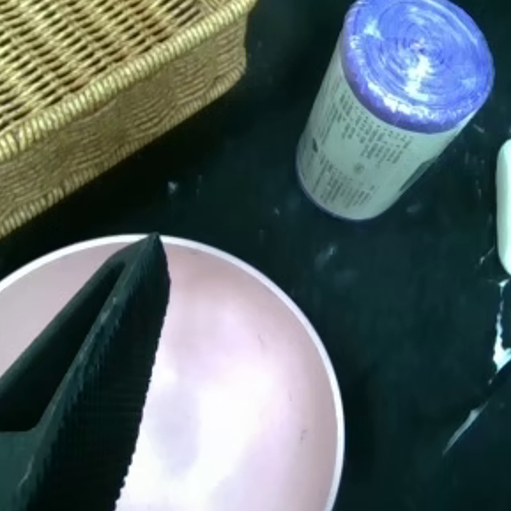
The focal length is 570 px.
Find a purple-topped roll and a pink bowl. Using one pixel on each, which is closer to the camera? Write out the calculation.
Purple-topped roll: pixel (407, 80), depth ~ 21.7 cm
Pink bowl: pixel (223, 508), depth ~ 25.9 cm
Compare the depths: 21.7 < 25.9
Answer: purple-topped roll
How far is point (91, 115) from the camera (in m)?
0.24
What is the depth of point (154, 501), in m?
0.26
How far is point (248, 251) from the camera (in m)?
0.30
